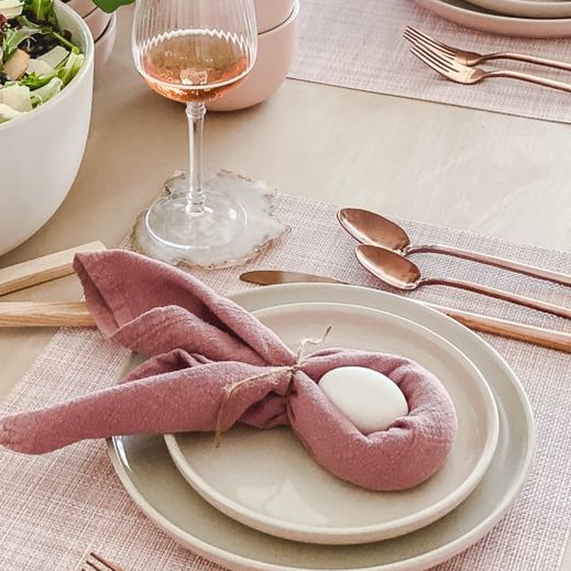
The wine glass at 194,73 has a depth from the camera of 1.42 meters.
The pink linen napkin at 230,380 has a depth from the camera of 1.25 meters.
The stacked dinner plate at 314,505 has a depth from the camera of 1.21 meters.
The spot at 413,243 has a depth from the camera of 1.46 meters.
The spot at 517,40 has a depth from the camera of 1.76 meters.
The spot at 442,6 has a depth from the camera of 1.78 meters.
